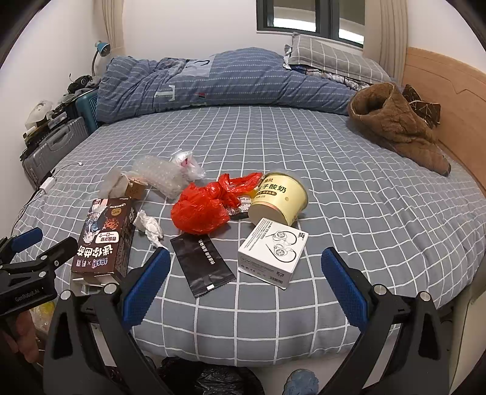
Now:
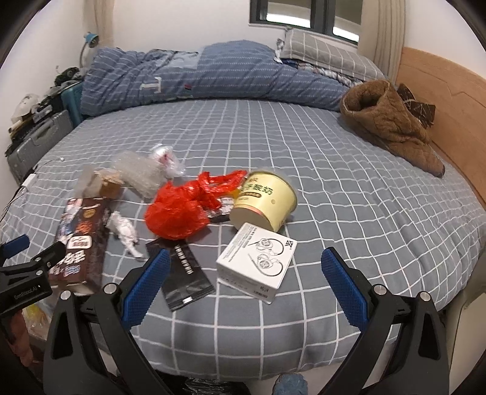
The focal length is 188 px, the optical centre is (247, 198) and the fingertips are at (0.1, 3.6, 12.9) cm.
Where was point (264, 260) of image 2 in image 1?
[279, 249]
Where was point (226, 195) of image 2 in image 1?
[243, 195]
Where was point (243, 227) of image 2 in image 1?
[260, 222]
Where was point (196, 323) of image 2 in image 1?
[218, 308]
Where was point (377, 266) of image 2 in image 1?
[383, 259]
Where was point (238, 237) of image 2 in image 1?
[257, 230]
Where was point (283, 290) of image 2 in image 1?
[297, 277]
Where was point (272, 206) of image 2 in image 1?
[286, 203]
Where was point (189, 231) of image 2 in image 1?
[212, 226]
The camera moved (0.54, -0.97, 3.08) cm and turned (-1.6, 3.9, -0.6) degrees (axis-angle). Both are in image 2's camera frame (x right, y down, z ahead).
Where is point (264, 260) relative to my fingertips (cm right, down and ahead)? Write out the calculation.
In image 1: (279, 249)
Lens distortion: small
With the camera's turn undone = (279, 249) rotated by (1.6, -3.9, 0.6) degrees = (265, 243)
Disparity in y = 243 − 260 = -17 px
Pixels from centre = 243 − 198 = 45 px
Depth = (focal length × move down − pixels from centre × move ahead) / disparity = (188 × (-0.97) − 45 × 3.08) / (-17) = (-182.36 − 138.6) / (-17) = -320.96 / (-17) = 18.9 cm
Right of the camera ≈ 1.7 cm
Down from the camera ≈ 6.6 cm
Offset = (right, down, depth) − fingertips = (1.7, 6.6, 18.9) − (0.1, 3.6, 12.9) = (1.6, 3.0, 6.0) cm
Between the fingers? no
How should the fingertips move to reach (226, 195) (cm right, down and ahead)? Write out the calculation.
In image 1: (243, 195)
Lens distortion: small
With the camera's turn undone = (243, 195) rotated by (1.6, -3.9, 0.6) degrees = (230, 190)
Disparity in y = 190 − 195 = -5 px, too small to triangulate
Depth ≈ 29.2 cm
Right of the camera ≈ -3.4 cm
Down from the camera ≈ -0.4 cm
Offset = (right, down, depth) − fingertips = (-3.4, -0.4, 29.2) − (0.1, 3.6, 12.9) = (-3.5, -4.0, 16.3) cm
Between the fingers? no
